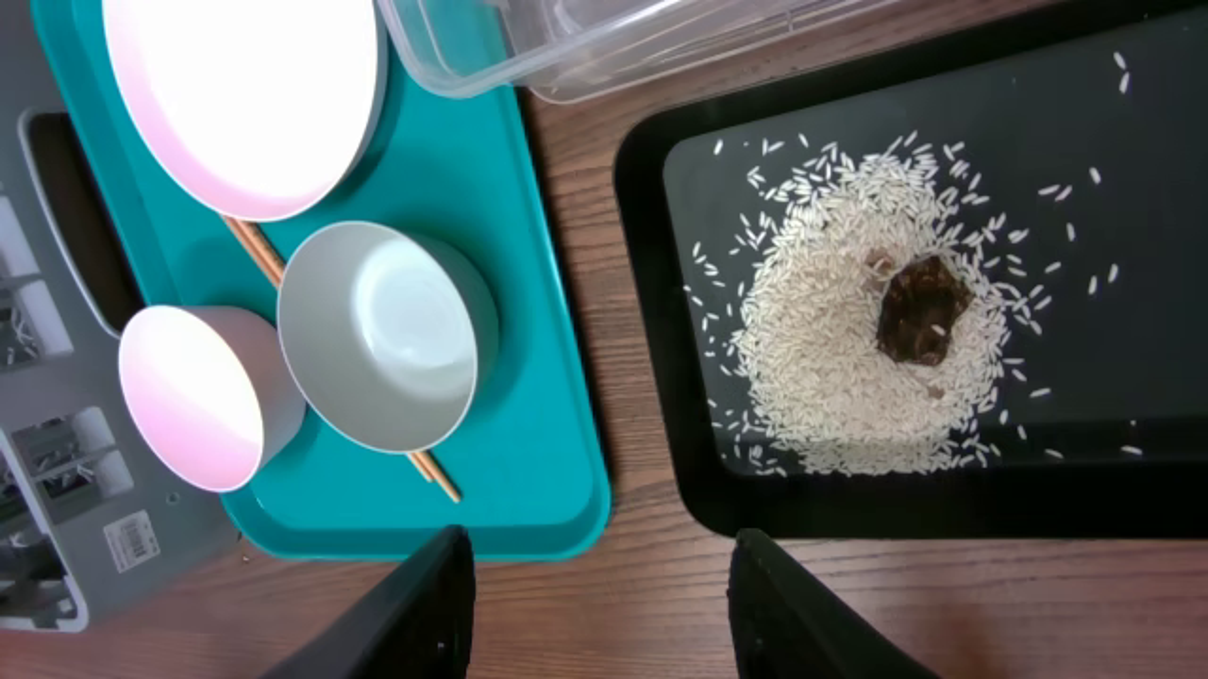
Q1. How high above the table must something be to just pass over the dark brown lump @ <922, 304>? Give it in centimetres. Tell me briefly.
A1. Its top is 2.7 centimeters up.

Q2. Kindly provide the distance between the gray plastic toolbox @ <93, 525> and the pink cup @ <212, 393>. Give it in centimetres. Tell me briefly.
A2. Looks like 10.4 centimeters.

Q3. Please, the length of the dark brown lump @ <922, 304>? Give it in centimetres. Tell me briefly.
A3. Around 4.3 centimeters, longest side.

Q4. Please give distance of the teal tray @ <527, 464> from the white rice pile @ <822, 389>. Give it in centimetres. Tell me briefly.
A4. Around 16.8 centimeters.

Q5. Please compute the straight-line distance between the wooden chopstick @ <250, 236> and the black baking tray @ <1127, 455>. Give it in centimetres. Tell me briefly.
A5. Roughly 45.4 centimeters in a straight line.

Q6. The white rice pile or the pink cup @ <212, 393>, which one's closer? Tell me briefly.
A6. The white rice pile, I think.

